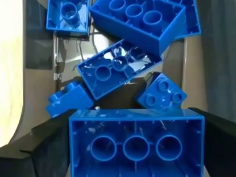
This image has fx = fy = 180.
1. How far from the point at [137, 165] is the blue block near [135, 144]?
10 millimetres
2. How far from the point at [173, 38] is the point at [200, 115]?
72 millimetres
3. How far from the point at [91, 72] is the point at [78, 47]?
36 millimetres
